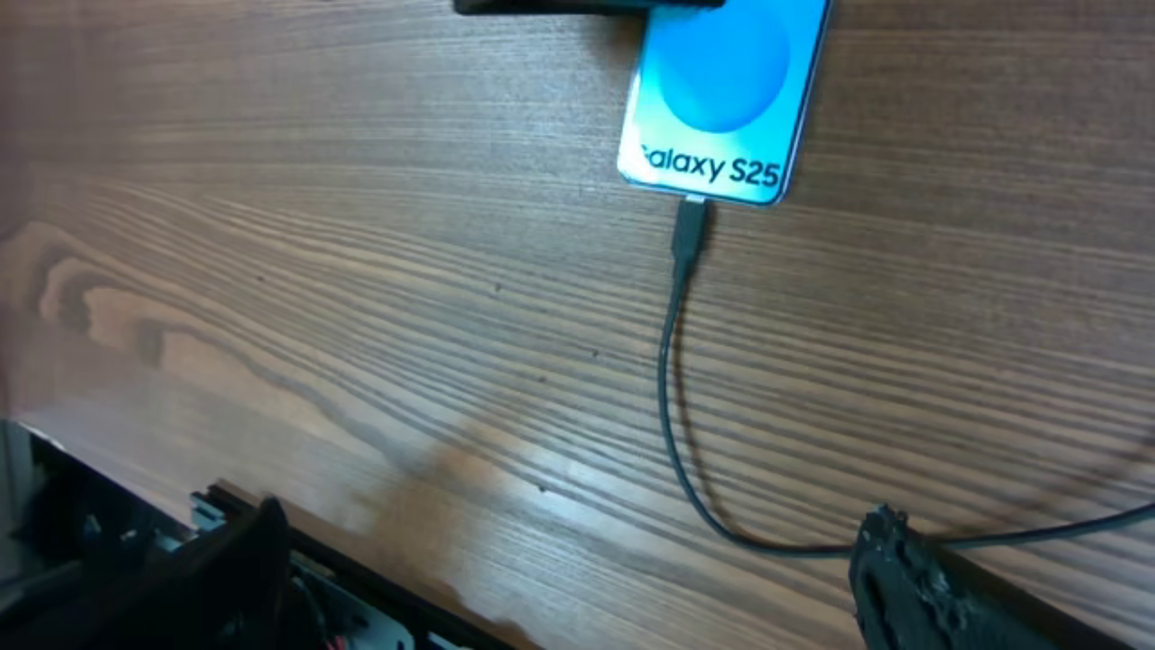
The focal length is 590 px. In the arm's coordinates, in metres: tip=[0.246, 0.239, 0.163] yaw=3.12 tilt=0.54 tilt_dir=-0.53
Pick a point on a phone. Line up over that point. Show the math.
Phone: at (719, 91)
Spot straight below the gripper: (763, 343)
Gap right in the image ≈ -0.021 m
Gap up in the image ≈ 0.103 m
Image right, in the arm's axes = (cos(yaw), sin(yaw)) = (cos(3.12), sin(3.12)) = (-1.000, 0.022)
Image up, in the arm's axes = (-sin(yaw), cos(yaw)) = (-0.022, -1.000)
Move = gap right × image right + gap up × image up = -0.021 × (-1.000, 0.022) + 0.103 × (-0.022, -1.000) = (0.019, -0.103) m
New position = tip + move = (0.246, 0.239) + (0.019, -0.103) = (0.265, 0.136) m
Distance to move = √(0.019² + (-0.103)²) = 0.105 m
Lined up to begin with (within 0.02 m)? 0.105 ≥ 0.02, so no
